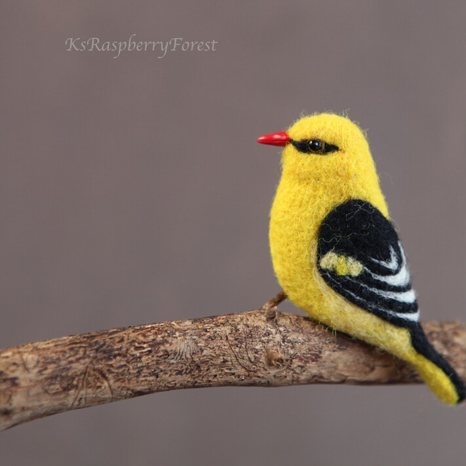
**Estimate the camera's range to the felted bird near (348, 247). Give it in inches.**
~7.7 inches

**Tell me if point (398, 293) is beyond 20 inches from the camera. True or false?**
false

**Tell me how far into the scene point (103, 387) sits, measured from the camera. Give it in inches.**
~7.5 inches

